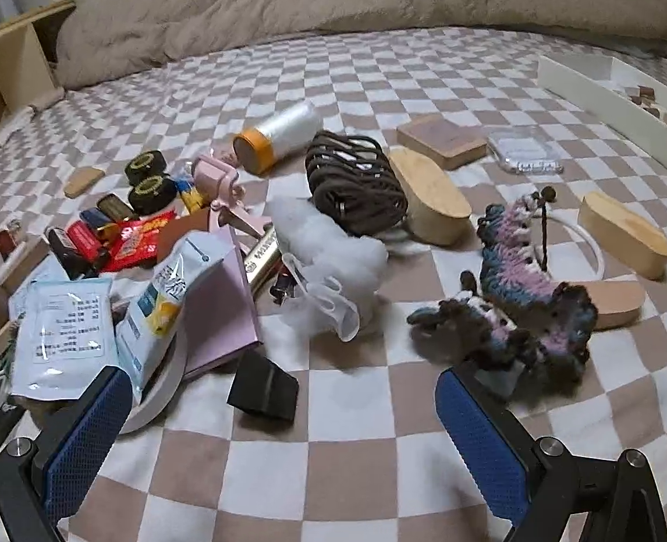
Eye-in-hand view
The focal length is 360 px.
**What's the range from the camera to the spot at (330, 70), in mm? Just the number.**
503

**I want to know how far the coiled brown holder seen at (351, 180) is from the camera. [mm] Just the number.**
203

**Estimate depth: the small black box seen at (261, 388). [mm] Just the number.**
153

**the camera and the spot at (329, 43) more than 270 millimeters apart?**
yep

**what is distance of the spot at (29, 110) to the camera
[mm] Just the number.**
595

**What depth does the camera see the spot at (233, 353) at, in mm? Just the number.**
175

